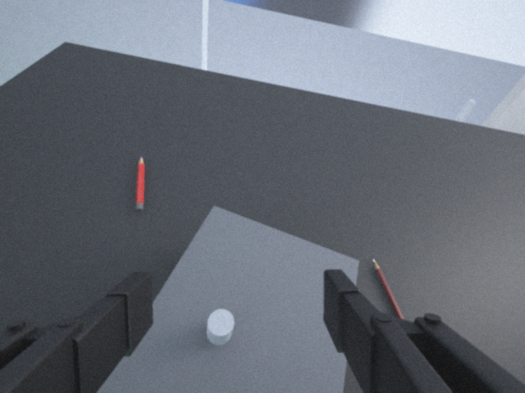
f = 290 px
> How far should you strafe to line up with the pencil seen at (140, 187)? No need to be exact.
7 in to the left.
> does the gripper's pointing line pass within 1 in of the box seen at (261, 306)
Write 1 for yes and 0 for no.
0
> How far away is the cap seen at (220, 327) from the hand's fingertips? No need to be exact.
4 in.
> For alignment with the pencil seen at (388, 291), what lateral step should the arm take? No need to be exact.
7 in to the right.
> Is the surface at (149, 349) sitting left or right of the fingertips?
Left.
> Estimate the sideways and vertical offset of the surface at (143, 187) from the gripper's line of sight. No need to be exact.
7 in to the left and 2 in up.
